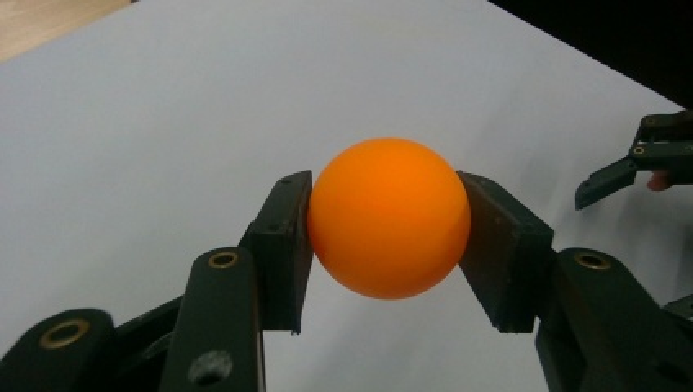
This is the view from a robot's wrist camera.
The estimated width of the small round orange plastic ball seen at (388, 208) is 4.1 centimeters.
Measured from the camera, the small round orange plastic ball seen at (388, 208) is 8.2 centimeters away.
